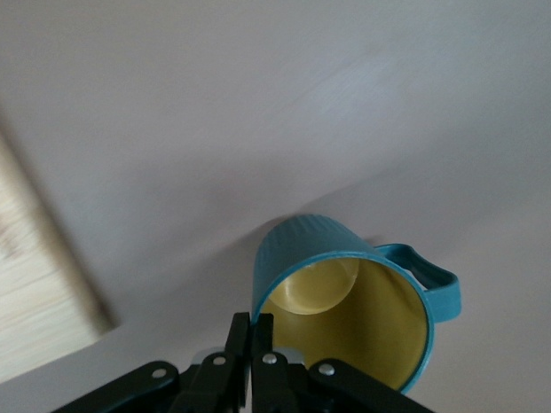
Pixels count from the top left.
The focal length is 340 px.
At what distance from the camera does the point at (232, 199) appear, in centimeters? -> approximately 25.5 centimeters
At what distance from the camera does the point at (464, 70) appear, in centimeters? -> approximately 24.2 centimeters
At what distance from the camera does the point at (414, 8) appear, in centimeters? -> approximately 23.4 centimeters
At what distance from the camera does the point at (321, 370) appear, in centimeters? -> approximately 10.8 centimeters
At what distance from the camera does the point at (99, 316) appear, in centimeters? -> approximately 26.6 centimeters
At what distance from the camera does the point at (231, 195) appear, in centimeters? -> approximately 25.4 centimeters
